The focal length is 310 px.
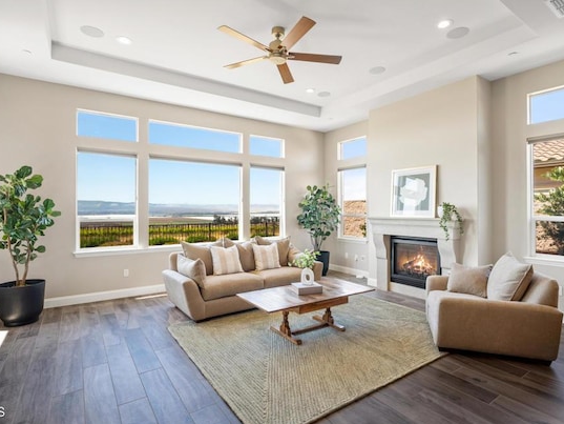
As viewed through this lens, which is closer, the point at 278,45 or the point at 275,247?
the point at 278,45

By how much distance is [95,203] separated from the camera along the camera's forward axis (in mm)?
5057

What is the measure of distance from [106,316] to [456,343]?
13.8ft

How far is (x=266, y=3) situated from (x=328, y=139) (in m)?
4.56

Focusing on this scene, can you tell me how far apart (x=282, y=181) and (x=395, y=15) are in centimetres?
419

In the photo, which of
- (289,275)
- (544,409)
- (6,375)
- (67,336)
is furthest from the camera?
(289,275)

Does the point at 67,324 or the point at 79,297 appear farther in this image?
the point at 79,297

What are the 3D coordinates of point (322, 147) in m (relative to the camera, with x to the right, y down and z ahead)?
(1.00, -1.55, 7.46)

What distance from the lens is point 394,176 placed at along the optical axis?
17.3 feet

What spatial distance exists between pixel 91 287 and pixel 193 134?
3.03 metres

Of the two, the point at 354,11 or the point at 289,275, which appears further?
the point at 289,275

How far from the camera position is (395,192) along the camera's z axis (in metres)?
5.25

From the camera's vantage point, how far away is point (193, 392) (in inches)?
96.7

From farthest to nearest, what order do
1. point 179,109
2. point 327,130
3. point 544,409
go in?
1. point 327,130
2. point 179,109
3. point 544,409

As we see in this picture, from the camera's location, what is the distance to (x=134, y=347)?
3283mm

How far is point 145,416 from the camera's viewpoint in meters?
2.20

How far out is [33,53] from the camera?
12.3 ft

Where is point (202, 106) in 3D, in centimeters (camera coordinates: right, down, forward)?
(-142, -188, 563)

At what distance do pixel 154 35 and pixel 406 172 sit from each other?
4053mm

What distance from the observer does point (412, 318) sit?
3952mm

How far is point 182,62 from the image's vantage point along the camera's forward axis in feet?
14.1

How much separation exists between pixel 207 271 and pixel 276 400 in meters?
2.50

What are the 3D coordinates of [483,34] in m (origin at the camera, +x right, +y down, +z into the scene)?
(2.34, -2.05, 3.47)
